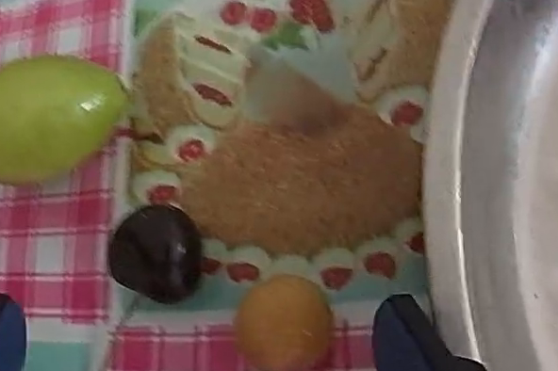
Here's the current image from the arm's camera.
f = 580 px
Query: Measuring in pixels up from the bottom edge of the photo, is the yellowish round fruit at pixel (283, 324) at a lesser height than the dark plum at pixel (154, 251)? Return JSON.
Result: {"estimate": "yes"}
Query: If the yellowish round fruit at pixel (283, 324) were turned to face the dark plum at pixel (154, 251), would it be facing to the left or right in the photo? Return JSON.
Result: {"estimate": "left"}
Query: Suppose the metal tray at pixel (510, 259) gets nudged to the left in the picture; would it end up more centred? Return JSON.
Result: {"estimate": "yes"}
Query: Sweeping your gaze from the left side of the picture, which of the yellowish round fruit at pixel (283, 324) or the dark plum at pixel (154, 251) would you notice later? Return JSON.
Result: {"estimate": "the yellowish round fruit"}
